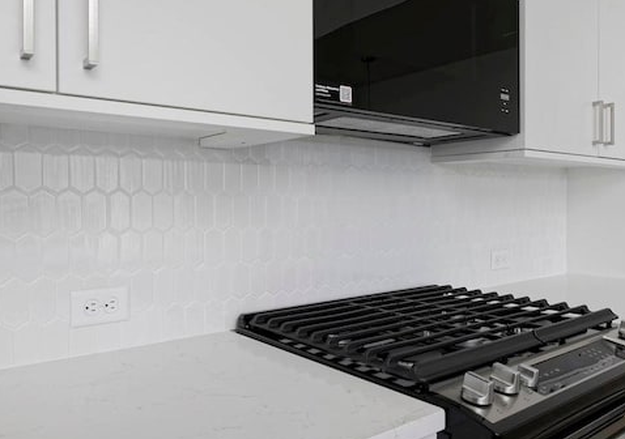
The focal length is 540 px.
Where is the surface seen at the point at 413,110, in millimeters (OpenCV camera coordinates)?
(242, -260, 1287)

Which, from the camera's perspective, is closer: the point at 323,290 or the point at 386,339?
the point at 386,339

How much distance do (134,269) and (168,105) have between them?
1.52ft

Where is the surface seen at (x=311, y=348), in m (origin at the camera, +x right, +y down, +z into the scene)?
(0.00, 0.28, 1.15)

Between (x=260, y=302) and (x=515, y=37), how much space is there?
3.41 ft

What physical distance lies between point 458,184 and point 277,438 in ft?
4.61

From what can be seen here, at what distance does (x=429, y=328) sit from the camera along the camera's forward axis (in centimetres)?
123

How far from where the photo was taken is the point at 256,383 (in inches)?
38.2

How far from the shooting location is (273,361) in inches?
43.2

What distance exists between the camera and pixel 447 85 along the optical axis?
4.48 ft

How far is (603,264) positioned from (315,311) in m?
1.53

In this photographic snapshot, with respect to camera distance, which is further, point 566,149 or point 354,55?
point 566,149

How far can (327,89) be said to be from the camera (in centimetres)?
112

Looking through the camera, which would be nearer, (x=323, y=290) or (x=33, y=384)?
(x=33, y=384)

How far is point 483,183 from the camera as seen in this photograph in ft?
6.68

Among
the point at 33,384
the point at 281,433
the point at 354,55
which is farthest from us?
the point at 354,55

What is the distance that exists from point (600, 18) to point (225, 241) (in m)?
1.52

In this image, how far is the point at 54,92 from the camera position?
0.79 m

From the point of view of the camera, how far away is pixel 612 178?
89.1 inches

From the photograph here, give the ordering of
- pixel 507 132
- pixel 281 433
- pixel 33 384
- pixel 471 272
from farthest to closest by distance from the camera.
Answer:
1. pixel 471 272
2. pixel 507 132
3. pixel 33 384
4. pixel 281 433

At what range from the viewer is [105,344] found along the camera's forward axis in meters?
1.17

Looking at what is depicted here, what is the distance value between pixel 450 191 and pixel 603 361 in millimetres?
902

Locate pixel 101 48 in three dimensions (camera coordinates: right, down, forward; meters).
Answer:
(-0.32, -0.26, 0.83)
